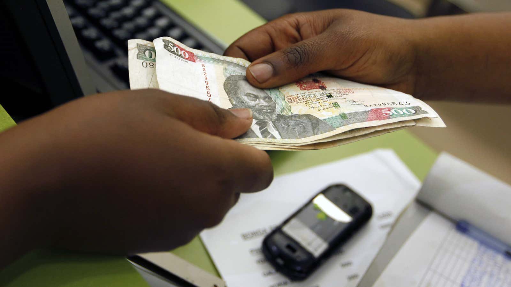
Prompt: From where this photo was taken, how far away is the white paper at pixel (293, 195), in centimetres? Tell me briefly.
Response: I'd estimate 42.7 cm.

